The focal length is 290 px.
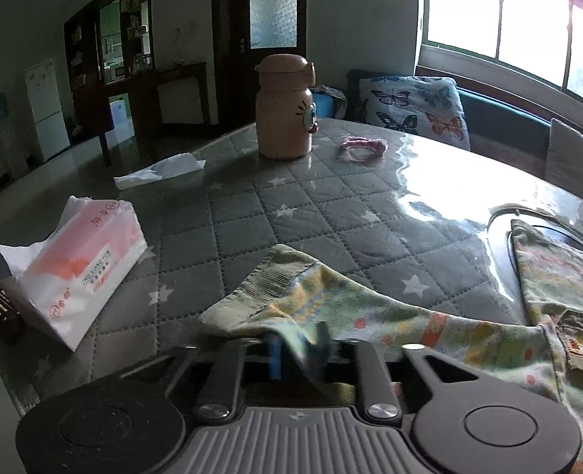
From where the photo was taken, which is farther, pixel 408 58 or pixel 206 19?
pixel 206 19

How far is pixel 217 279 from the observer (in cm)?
22.3

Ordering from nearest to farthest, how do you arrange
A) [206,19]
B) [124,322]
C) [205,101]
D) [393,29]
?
1. [124,322]
2. [393,29]
3. [206,19]
4. [205,101]

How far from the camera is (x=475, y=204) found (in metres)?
0.325

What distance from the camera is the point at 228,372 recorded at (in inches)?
2.99

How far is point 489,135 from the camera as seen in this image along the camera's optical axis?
1.415 meters

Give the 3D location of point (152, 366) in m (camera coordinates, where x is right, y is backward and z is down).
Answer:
(-0.044, -0.077, 0.040)

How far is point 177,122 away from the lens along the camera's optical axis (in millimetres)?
2697

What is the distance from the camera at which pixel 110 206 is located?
8.08 inches

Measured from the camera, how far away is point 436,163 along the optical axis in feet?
1.404

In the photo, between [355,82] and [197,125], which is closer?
[355,82]

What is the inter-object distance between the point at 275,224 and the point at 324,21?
204.5 centimetres

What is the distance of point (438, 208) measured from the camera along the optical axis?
0.312m

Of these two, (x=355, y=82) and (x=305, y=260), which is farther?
(x=355, y=82)

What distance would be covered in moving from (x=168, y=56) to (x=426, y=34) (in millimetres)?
2409

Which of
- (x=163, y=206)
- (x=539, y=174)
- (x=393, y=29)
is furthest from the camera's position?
(x=393, y=29)

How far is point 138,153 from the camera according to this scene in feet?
8.502

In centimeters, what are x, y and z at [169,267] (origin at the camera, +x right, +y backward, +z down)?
(-10.5, -23.4, 2.5)

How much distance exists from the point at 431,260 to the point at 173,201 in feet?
0.942

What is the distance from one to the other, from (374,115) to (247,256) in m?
1.460

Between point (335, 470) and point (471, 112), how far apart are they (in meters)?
1.942

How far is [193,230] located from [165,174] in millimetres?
158

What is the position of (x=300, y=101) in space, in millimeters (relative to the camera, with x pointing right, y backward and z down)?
(12, -368, -187)
